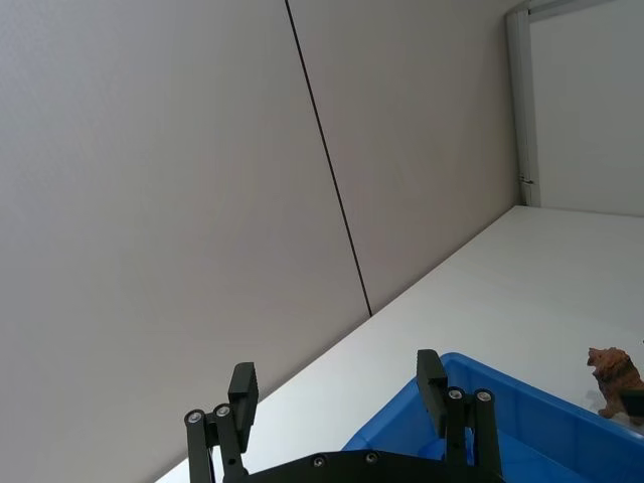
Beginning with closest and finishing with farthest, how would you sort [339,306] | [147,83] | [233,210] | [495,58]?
[147,83], [233,210], [339,306], [495,58]

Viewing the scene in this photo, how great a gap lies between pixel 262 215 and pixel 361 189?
15.7cm

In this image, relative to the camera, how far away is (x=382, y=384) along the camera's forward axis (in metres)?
0.458

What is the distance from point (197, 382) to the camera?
43.4 centimetres

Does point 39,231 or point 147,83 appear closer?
point 39,231

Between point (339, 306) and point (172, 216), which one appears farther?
point (339, 306)

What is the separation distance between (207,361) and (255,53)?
13.39 inches

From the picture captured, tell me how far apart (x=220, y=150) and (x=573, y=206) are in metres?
0.636

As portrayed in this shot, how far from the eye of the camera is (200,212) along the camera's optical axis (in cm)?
41.1

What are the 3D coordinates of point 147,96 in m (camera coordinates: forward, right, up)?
(0.364, -0.163, 0.129)

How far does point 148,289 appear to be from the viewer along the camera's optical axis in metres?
0.389

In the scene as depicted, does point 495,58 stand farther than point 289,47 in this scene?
Yes

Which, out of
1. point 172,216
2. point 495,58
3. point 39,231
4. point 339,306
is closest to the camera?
point 39,231

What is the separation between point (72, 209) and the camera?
1.115 ft

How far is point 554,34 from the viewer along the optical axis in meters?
0.616

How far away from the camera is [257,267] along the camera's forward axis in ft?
1.516

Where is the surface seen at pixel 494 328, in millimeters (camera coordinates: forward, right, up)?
(498, 216, -117)

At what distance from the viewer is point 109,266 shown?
363 millimetres

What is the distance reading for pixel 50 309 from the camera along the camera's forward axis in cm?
33.9

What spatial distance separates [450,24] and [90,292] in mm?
602

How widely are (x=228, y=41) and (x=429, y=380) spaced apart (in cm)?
38.4

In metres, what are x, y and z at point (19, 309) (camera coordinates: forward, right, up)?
(0.325, -0.252, -0.061)

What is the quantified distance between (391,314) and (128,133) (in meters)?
0.410
